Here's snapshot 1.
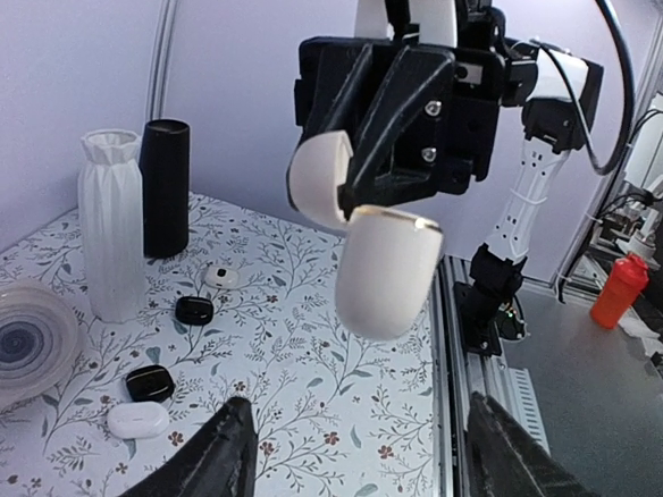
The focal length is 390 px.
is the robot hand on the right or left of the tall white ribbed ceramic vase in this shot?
right
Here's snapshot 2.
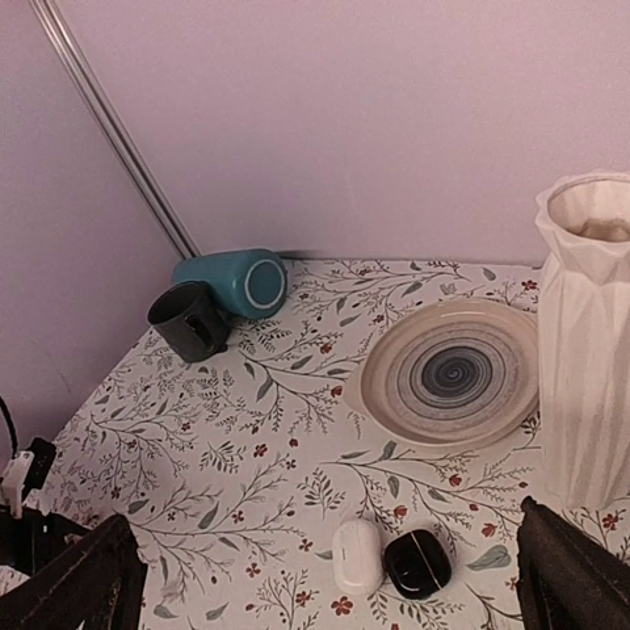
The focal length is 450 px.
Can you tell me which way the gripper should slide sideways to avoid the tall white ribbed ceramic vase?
left
